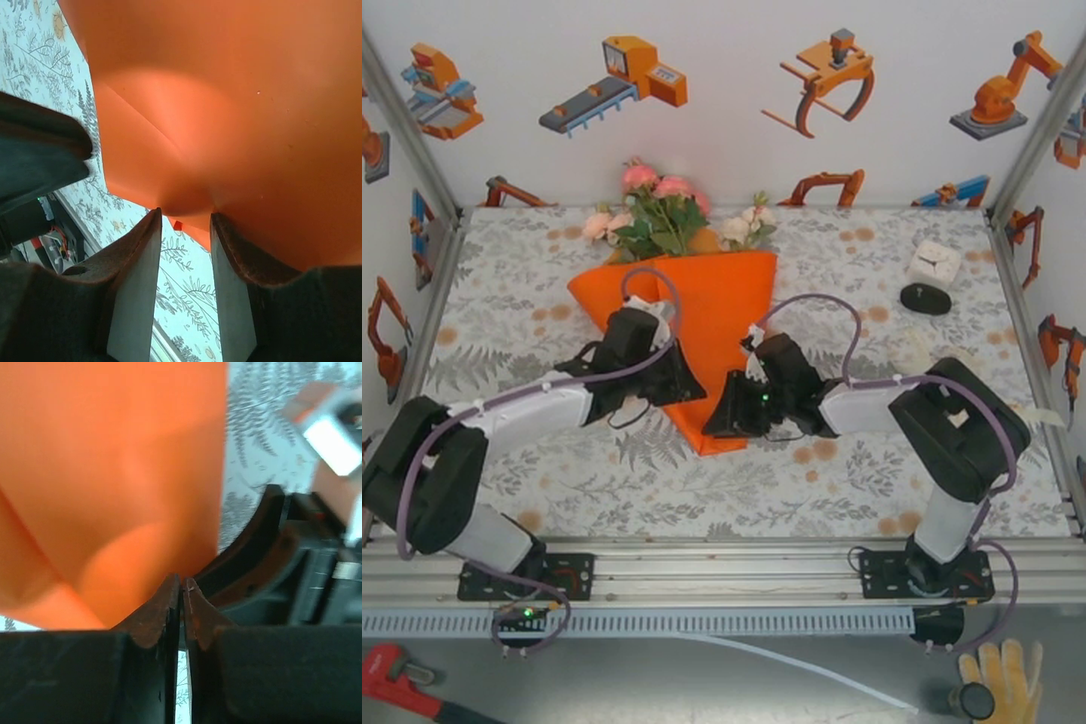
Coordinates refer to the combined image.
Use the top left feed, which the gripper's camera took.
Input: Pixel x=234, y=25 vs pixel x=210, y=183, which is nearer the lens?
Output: Pixel x=234, y=25.
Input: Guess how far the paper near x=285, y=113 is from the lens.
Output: 9.9cm.
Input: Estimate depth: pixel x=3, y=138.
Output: 8.0cm.
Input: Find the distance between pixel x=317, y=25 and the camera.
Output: 8.4cm.
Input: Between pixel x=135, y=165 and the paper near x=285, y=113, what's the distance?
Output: 8.7cm.
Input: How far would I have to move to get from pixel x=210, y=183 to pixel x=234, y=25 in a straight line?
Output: 6.4cm.
